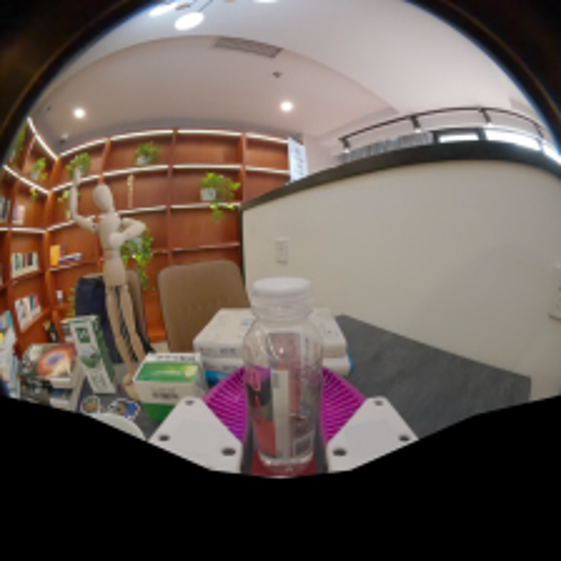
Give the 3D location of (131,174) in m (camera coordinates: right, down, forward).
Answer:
(-1.519, -1.062, 1.610)

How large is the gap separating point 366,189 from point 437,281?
0.926 ft

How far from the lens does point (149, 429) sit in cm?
19.2

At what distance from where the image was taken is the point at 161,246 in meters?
2.02

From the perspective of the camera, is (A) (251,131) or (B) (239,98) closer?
(B) (239,98)

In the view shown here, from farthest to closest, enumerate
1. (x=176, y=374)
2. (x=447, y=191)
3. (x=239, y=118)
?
(x=239, y=118) > (x=447, y=191) > (x=176, y=374)

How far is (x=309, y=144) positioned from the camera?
8.034 ft

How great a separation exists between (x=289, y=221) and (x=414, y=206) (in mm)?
493

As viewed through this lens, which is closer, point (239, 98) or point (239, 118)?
point (239, 98)

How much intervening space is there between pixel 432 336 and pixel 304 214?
54.9 centimetres

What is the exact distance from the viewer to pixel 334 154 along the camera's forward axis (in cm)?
260.4

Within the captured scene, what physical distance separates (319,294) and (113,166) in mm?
2473

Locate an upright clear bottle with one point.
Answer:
(284, 376)

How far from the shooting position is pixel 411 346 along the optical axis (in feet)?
1.29

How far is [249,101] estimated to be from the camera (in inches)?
62.69

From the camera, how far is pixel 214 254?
91.23 inches

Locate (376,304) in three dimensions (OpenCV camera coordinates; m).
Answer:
(0.239, 0.063, 0.512)

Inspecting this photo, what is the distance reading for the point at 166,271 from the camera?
2.656 feet

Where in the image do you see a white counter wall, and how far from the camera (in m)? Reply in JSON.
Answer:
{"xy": [427, 264], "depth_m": 0.382}
